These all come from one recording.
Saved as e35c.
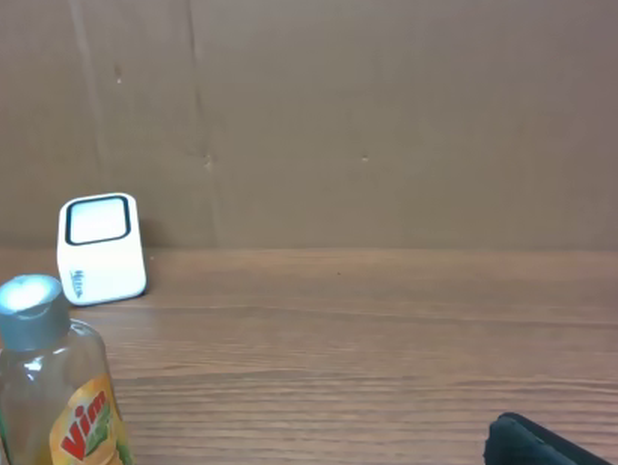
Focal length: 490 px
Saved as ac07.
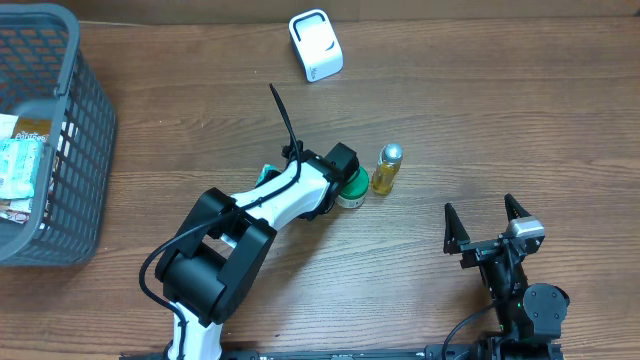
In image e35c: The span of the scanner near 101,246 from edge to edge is 8.9 cm.
